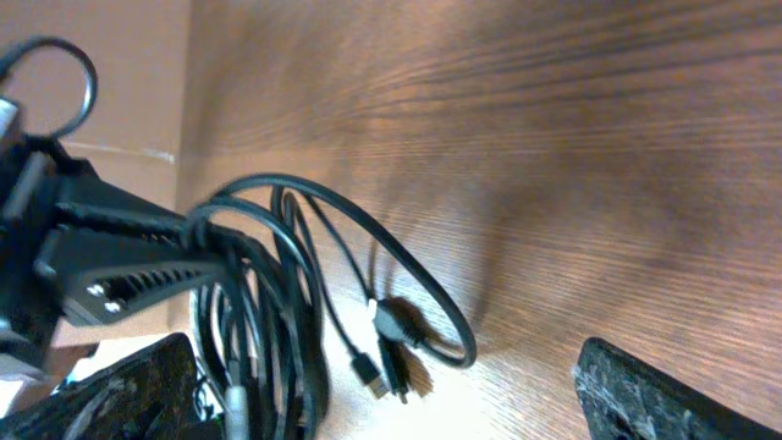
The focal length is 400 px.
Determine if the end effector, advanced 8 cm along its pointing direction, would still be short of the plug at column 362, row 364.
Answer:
Yes.
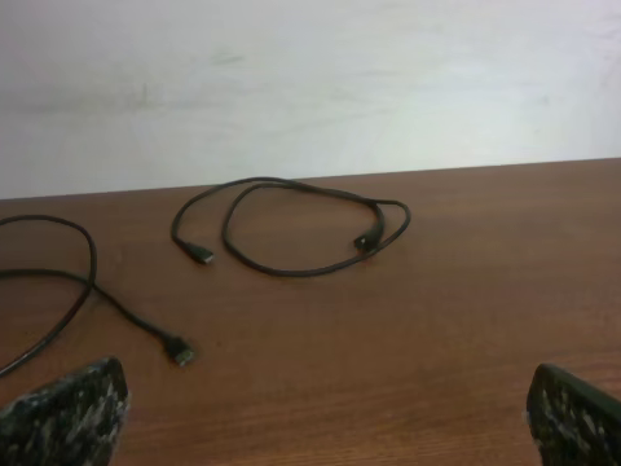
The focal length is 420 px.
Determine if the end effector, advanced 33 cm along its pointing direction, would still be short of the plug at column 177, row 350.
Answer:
No.
